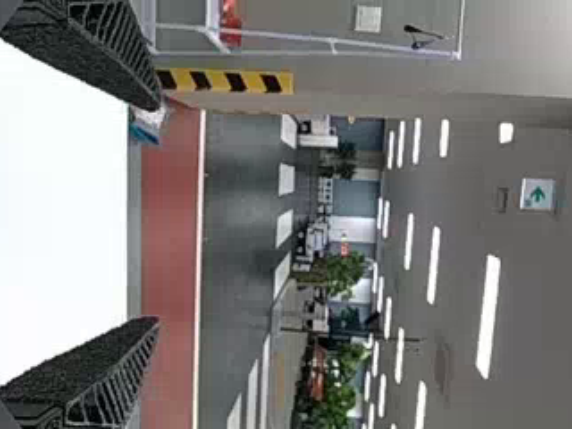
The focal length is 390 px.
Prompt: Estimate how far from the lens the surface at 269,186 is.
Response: About 234.5 inches.

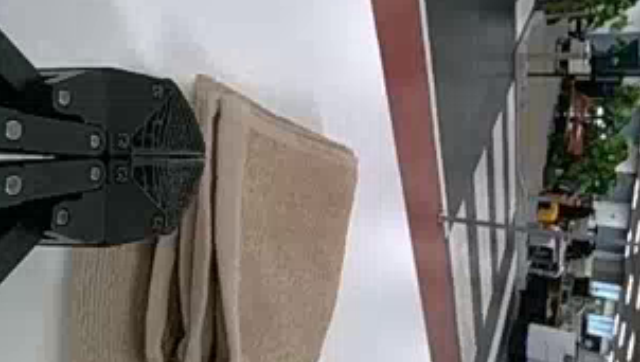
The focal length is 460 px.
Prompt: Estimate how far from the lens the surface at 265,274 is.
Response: About 13.1 inches.

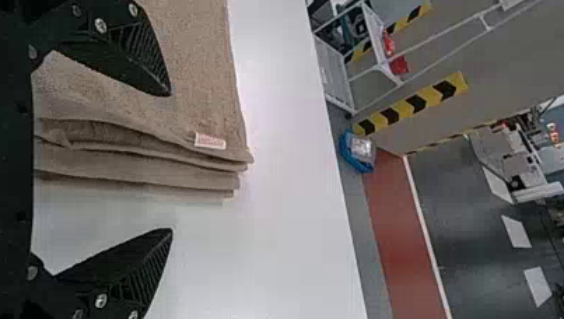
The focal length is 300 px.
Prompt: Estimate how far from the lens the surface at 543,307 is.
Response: About 196.4 inches.

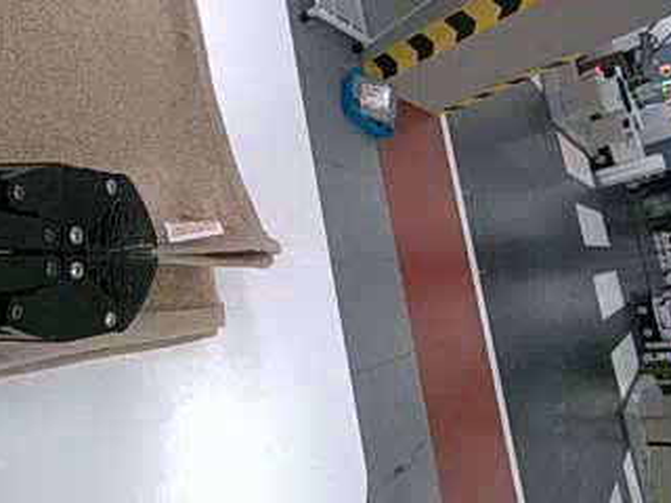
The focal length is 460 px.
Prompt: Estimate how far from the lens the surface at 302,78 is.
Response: About 74.5 inches.

